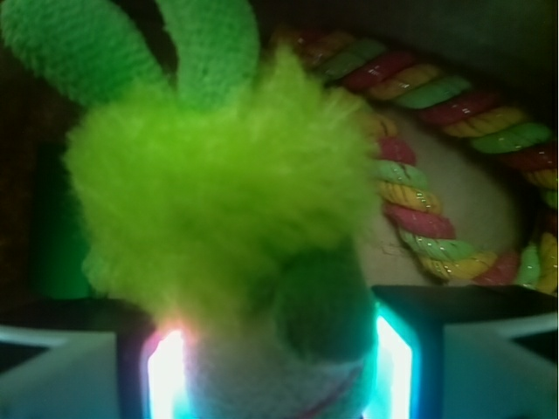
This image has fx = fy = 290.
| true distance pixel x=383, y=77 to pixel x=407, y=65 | 0.9 cm |
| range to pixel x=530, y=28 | 7.9 cm |
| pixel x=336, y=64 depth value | 9.5 cm |
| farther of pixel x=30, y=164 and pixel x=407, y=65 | pixel x=30, y=164 |
